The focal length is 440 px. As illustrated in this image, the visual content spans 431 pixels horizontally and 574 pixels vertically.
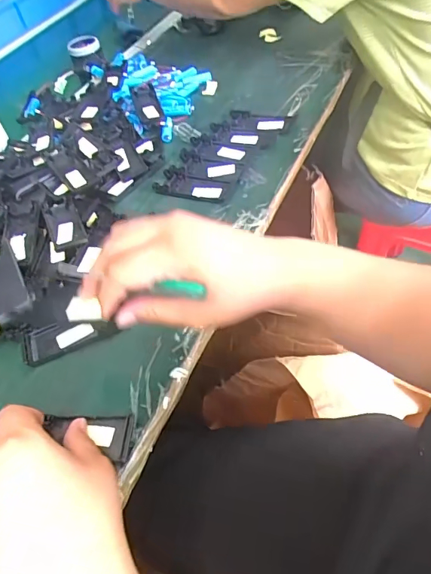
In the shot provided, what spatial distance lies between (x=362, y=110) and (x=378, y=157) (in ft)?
0.28

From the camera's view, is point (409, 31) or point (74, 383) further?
point (409, 31)

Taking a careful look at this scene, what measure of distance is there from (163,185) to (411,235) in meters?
0.56

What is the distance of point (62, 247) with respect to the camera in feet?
1.60

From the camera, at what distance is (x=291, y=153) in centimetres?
58.2

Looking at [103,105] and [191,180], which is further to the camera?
[103,105]

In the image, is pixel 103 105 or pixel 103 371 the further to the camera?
pixel 103 105

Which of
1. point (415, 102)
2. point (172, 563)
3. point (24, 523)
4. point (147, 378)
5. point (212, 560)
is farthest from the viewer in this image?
point (415, 102)

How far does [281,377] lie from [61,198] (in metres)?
0.45

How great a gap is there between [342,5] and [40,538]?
67.8 cm

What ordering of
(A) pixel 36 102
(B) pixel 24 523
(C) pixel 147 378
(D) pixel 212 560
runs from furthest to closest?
(A) pixel 36 102 > (D) pixel 212 560 > (C) pixel 147 378 > (B) pixel 24 523

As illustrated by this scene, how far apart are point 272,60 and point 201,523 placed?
2.402 feet

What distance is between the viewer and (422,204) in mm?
786

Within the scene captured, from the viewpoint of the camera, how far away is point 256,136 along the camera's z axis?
0.60 meters

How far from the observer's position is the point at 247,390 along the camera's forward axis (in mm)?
761

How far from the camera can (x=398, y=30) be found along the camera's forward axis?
0.62 meters

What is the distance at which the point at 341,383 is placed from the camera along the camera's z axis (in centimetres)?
64.5

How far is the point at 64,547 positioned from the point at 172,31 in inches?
37.28

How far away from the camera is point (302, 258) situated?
0.35 metres

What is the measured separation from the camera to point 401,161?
75.0 cm

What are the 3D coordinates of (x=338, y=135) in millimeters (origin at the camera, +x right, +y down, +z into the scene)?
(215, -265, 771)

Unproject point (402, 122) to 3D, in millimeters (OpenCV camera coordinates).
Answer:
(303, -267, 716)

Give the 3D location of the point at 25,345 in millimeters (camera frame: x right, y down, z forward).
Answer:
(-185, 57, 430)
